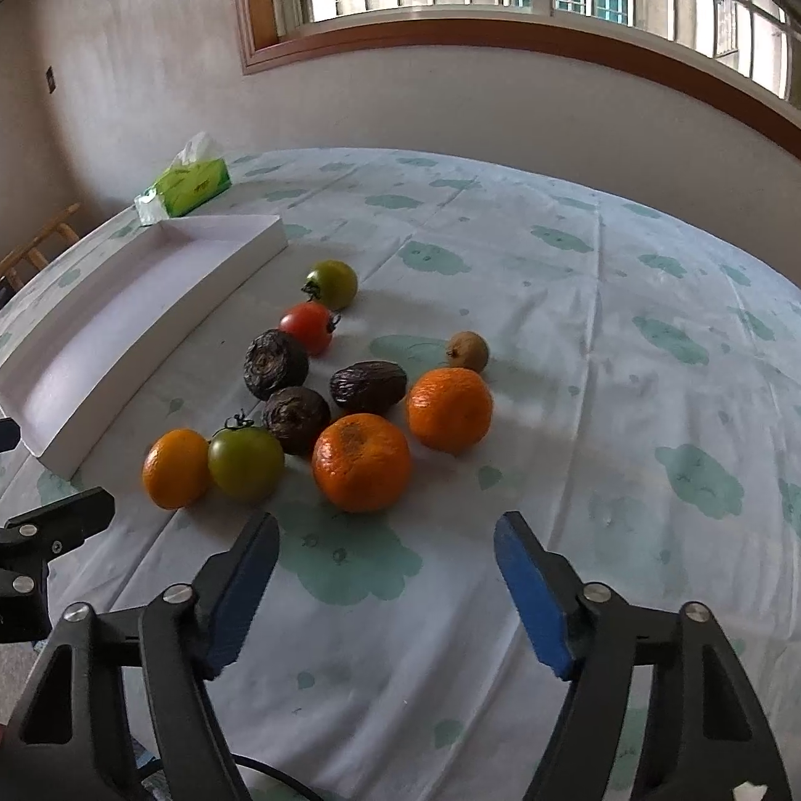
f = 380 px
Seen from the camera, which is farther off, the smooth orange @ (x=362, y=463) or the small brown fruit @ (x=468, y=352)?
The small brown fruit
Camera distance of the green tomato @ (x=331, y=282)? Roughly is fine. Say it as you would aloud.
Twenty-three centimetres
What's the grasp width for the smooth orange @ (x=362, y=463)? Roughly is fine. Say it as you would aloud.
Four centimetres
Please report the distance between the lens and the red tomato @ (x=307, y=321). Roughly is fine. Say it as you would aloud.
Twenty-one centimetres
